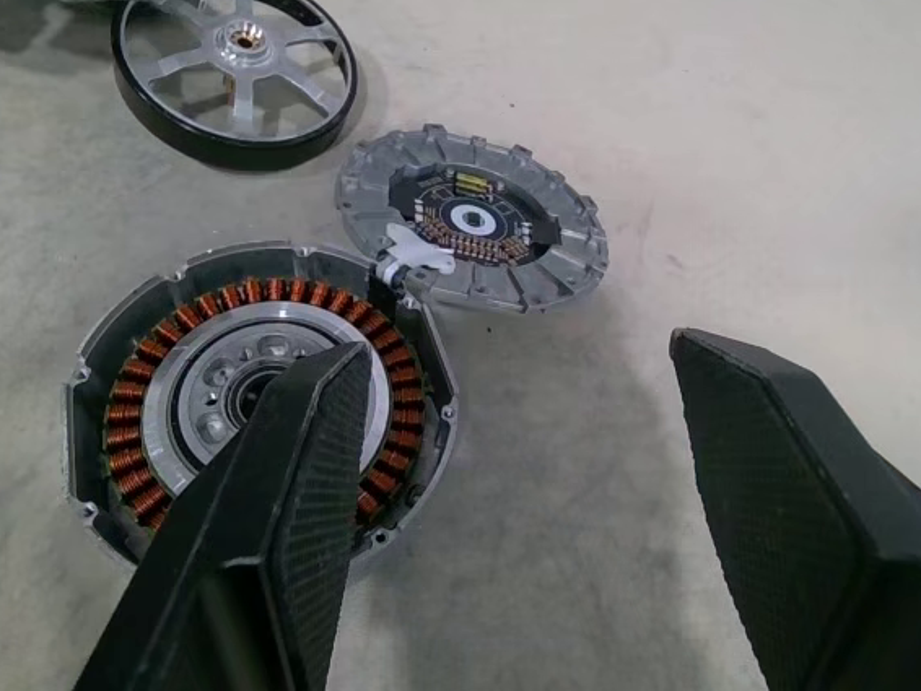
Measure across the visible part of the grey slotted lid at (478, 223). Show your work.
Physical size ≈ 9.2 cm
Opposite edges: (336, 187), (607, 257)
Size in pixels = sqrt((607 - 336)^2 + (257 - 187)^2) = 280 px
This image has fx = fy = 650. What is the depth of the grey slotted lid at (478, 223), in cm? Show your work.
Distance from the camera = focal length * physical size / size in pixels = 650 * 9.2 / 280 = 21.4 cm
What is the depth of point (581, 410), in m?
0.192
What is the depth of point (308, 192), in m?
0.220
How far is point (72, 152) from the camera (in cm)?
21.8
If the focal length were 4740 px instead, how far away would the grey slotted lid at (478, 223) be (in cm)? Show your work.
Distance from the camera = focal length * physical size / size in pixels = 4740 * 9.2 / 280 = 155.7 cm
